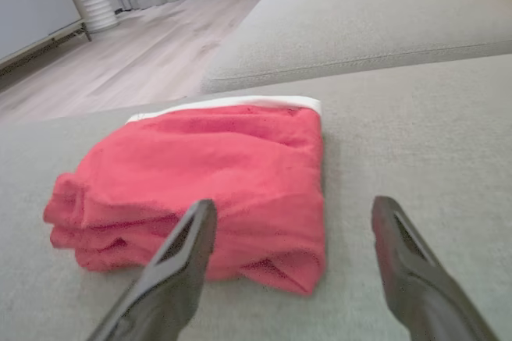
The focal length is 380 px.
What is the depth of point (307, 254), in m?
0.185
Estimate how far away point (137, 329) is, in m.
0.069
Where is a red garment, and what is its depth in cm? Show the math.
Location: (233, 154)
Endpoints: (55, 186), (323, 202)
Apparent size = √((323 - 55)² + (202 - 186)²) = 268 px
True size ≈ 13.9 cm
Depth = focal length × true size / apparent size = 380 × 13.9 / 268 = 19.7 cm
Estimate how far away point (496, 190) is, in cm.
22.0
